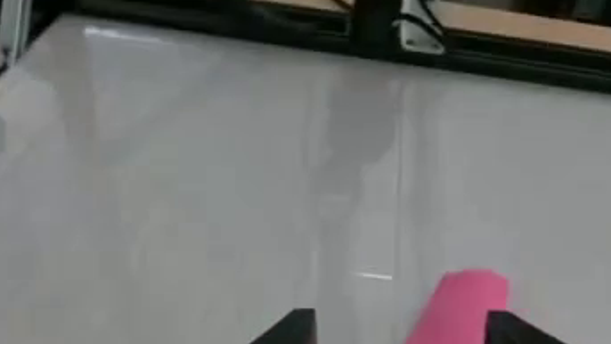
1. The point at (x=392, y=147) farther than the point at (x=360, y=216) by?
Looks like 7 cm.
2. Quick one: depth of the point at (x=492, y=339)?
That's 10 cm.
3. Tell me how far it is between the point at (x=357, y=257) and the point at (x=492, y=339).
That's roughly 36 cm.
